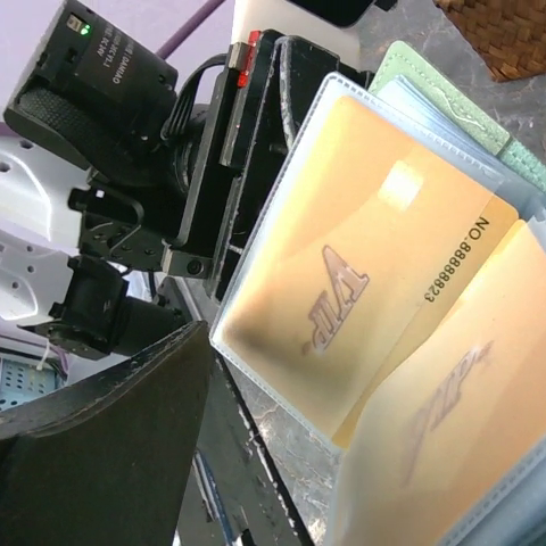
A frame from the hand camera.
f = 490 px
The gap between the jaw tips and the top card at (346,267) is about 28mm.
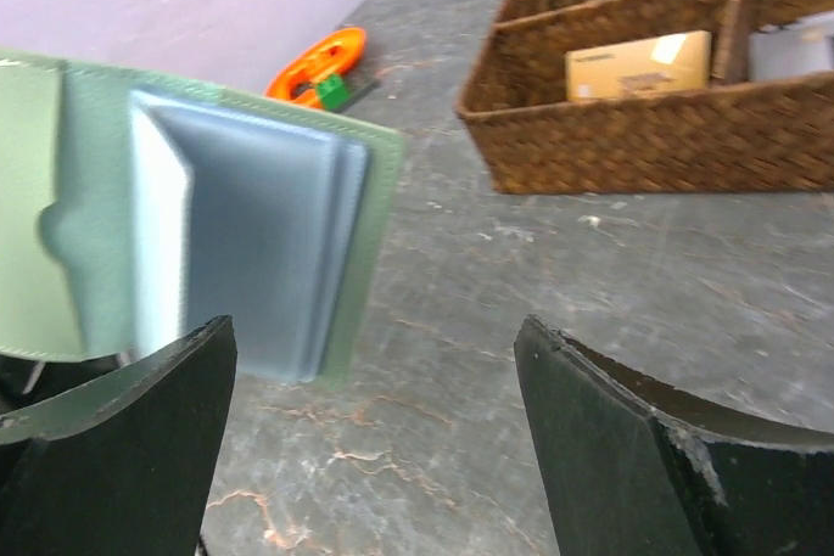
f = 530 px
The gap between the jaw tips and the holder at (1,191) is about 119mm.
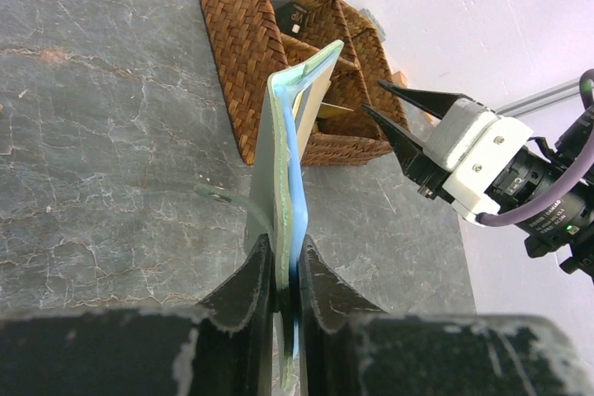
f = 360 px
The gap between the jaw tips and the card holder at (282,165) is about 39mm.
